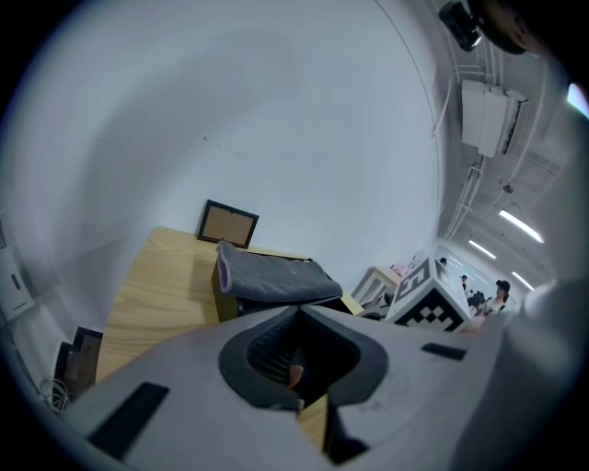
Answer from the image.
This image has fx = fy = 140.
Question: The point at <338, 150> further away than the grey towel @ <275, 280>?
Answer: yes

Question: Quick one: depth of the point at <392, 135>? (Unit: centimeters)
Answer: It's roughly 54.8 centimeters from the lens.

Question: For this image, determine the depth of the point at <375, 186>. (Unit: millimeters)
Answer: I'd estimate 652 millimeters.

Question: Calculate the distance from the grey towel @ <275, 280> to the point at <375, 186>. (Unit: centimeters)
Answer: Estimated: 70.8 centimeters.

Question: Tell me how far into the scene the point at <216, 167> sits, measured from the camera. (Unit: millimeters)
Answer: Around 297 millimeters.

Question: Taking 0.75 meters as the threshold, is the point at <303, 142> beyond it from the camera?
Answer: no

